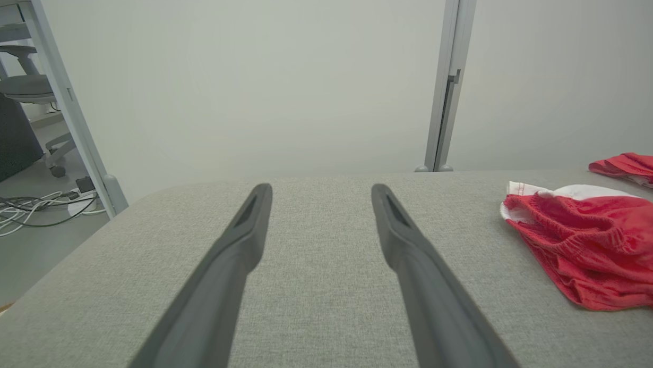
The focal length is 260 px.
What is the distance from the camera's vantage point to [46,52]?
2.109 feet

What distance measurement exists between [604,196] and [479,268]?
15.6 centimetres

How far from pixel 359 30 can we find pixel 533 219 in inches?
20.89

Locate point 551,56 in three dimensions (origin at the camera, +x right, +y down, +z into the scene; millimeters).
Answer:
(553, -313, 594)

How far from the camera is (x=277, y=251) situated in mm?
288

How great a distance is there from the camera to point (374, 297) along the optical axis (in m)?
0.230

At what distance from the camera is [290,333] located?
0.208 metres

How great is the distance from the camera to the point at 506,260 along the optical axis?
253 mm

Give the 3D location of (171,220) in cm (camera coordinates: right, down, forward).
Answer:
(-21.9, 5.2, 36.6)

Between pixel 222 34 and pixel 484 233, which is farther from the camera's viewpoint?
pixel 222 34

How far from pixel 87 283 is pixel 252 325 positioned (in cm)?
20.3

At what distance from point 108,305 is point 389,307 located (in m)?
0.261

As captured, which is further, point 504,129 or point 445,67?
point 504,129

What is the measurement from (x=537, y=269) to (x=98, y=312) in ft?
1.357

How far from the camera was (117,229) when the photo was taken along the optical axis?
367 millimetres

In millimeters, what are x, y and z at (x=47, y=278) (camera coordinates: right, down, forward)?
(-326, 111, 290)

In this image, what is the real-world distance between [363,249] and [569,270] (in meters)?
0.181

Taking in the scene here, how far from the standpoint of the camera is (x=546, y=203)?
26.3 centimetres

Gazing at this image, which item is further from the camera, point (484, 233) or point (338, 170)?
point (338, 170)

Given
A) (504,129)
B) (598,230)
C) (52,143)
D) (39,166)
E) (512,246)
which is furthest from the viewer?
(52,143)

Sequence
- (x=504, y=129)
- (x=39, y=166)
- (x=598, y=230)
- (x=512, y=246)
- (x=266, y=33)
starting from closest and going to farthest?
(x=598, y=230) → (x=512, y=246) → (x=266, y=33) → (x=504, y=129) → (x=39, y=166)

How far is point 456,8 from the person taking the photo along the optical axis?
0.559 meters

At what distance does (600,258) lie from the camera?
0.202m
